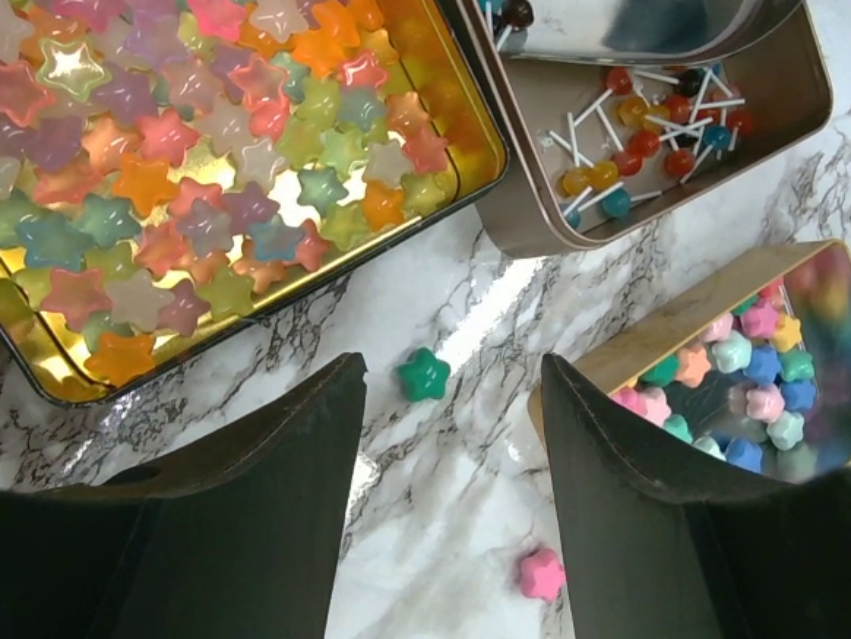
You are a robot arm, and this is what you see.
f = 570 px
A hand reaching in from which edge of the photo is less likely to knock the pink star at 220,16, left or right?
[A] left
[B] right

B

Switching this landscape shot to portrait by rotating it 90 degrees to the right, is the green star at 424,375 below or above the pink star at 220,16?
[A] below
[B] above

A

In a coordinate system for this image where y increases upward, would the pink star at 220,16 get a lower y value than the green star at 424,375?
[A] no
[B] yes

A

